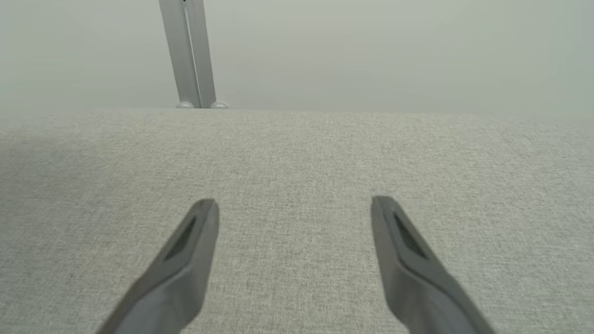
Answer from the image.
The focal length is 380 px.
Tell me the distance from the viewpoint to point (224, 51). Give it in cm. Digits only.
Answer: 67.2
Tell me the distance from the viewpoint to point (398, 183). Give it in cm. Digits only.
Answer: 28.2
Tell me the distance from the viewpoint to point (238, 161). Give it in cm. Digits only.
Answer: 30.2
Tell me the distance from the viewpoint to point (514, 163). Give it in cm. Digits only.
Answer: 31.0
Tell me the distance from the viewpoint to point (258, 210). Give it in cm. Digits only.
Answer: 25.1
